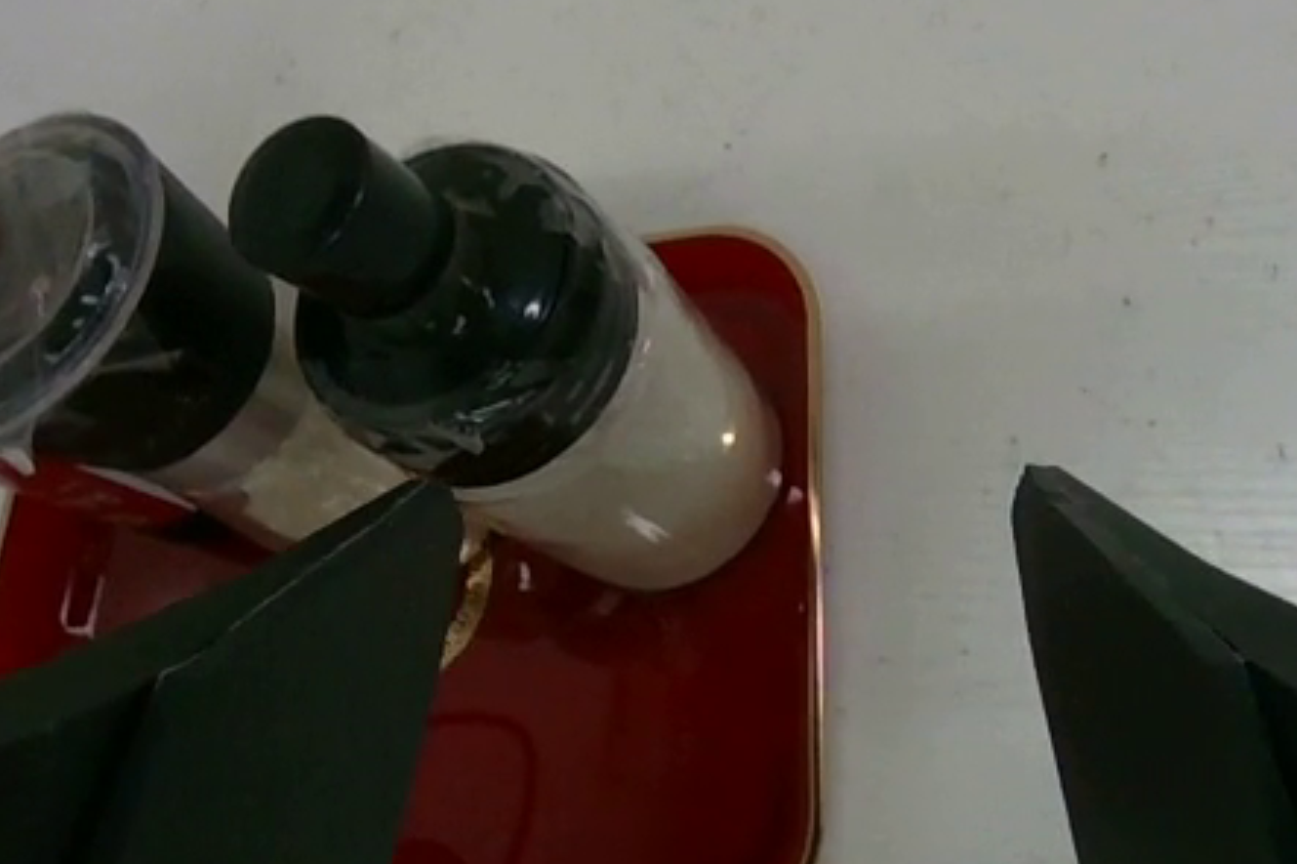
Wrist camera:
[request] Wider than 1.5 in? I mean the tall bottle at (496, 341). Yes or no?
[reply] yes
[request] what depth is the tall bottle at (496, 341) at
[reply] 18.3 cm
